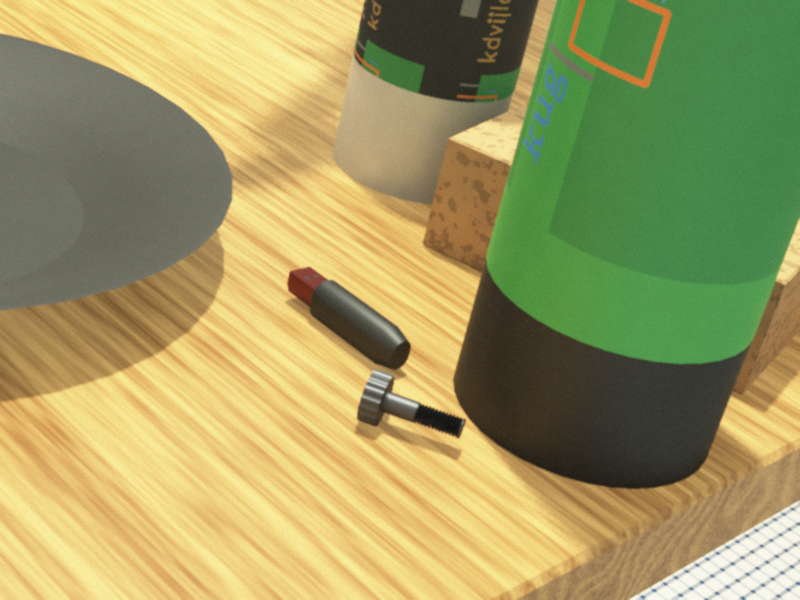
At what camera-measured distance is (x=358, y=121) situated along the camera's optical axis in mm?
516

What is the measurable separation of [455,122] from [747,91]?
184mm

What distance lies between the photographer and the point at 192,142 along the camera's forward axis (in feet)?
1.533

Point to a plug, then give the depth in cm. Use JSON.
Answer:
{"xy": [350, 318], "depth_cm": 41.4}

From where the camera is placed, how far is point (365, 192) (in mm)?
516

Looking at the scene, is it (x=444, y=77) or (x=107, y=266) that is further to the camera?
(x=444, y=77)

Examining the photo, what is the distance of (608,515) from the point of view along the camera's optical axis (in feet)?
1.225

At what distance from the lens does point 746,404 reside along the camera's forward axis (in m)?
0.441

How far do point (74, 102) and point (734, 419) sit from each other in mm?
241

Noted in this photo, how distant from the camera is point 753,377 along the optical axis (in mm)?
448

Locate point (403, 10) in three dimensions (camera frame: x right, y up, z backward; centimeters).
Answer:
(0.1, 9.8, -49.0)

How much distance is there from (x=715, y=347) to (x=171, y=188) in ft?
0.580

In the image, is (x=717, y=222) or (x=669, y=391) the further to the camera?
(x=669, y=391)

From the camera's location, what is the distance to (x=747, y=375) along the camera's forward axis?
17.37 inches

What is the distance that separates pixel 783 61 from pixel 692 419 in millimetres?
101

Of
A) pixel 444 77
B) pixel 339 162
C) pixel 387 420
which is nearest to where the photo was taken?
pixel 387 420

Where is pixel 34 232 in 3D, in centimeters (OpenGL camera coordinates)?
(-10.8, 2.0, -43.0)

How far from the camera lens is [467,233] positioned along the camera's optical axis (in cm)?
47.7
